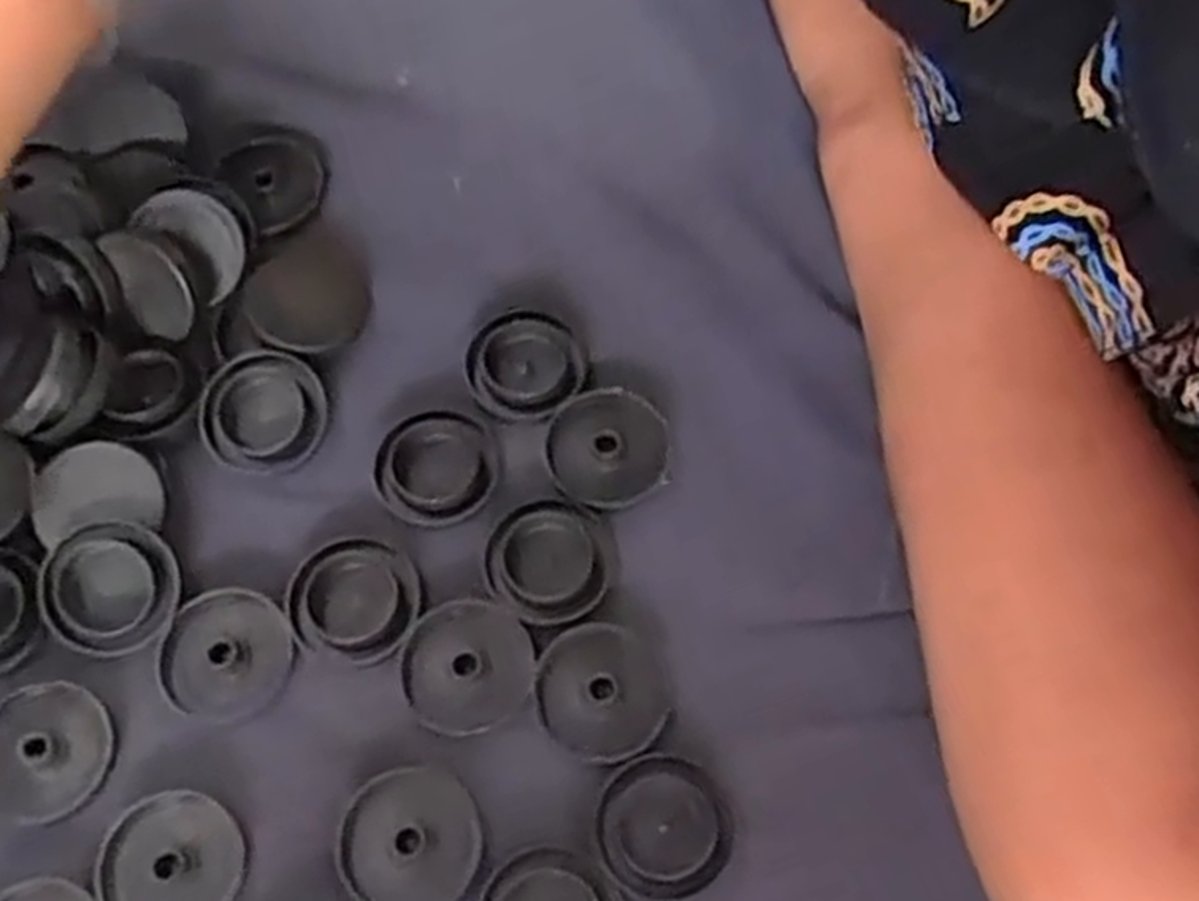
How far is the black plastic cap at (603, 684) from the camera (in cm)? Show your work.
Edges: (600, 622), (600, 764)
Actual span ≈ 3.5 cm
Apparent span = 764 - 622 = 142 px
Focal length ≈ 1170 px
Depth = focal length * actual span / apparent span = 1170 * 3.5 / 142 = 28.8 cm
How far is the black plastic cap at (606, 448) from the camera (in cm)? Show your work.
Edges: (545, 448), (670, 448)
Actual span ≈ 3.3 cm
Apparent span = 670 - 545 = 125 px
Depth = focal length * actual span / apparent span = 1170 * 3.3 / 125 = 30.9 cm
